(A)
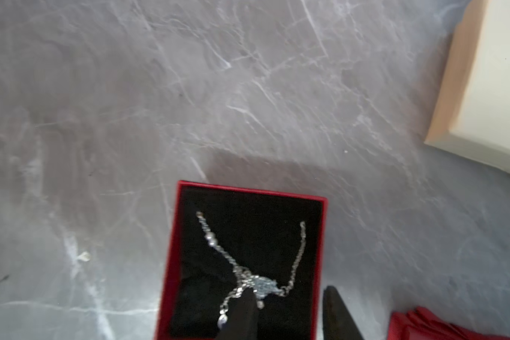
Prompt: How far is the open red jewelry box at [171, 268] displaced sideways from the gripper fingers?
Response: 2.5 inches left

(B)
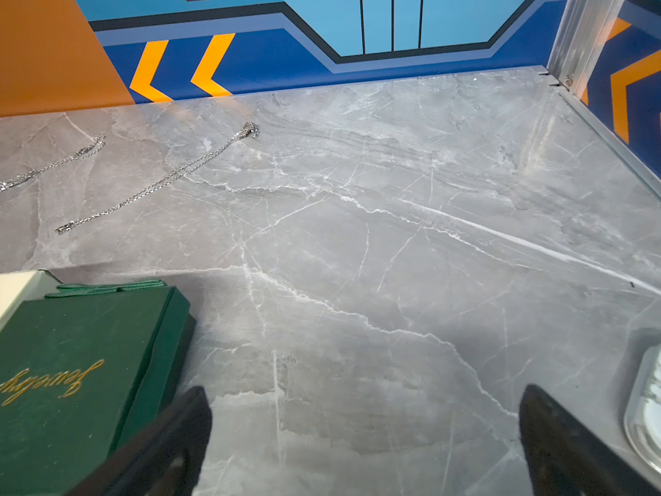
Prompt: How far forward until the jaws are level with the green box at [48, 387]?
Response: roughly 1.2 inches

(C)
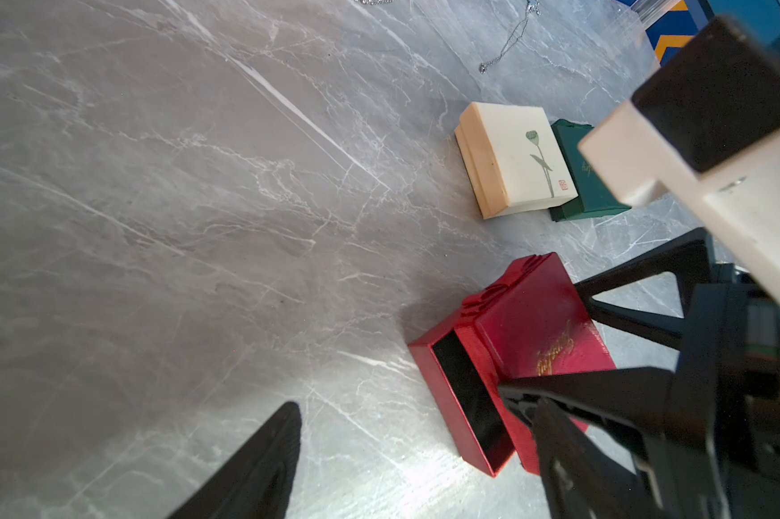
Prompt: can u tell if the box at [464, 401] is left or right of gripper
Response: right

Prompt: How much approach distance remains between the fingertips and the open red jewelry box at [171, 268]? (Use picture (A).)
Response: roughly 1.2 inches

